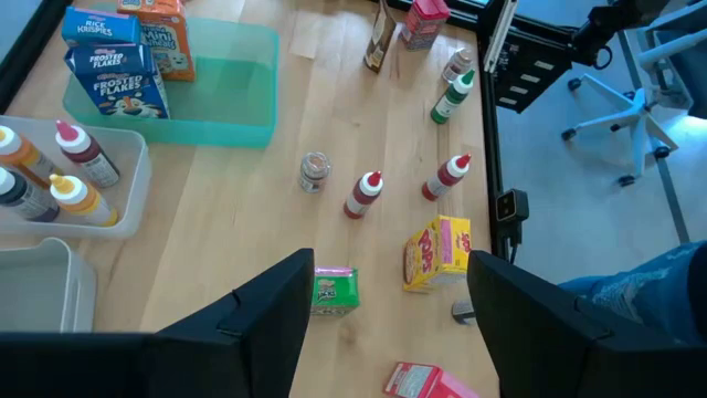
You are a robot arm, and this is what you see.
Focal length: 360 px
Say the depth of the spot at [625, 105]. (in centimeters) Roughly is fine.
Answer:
198 centimeters
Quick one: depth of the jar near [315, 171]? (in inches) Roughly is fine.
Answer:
19 inches
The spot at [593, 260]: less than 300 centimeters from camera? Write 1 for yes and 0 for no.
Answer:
1
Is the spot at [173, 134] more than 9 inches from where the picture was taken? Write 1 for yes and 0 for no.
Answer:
1
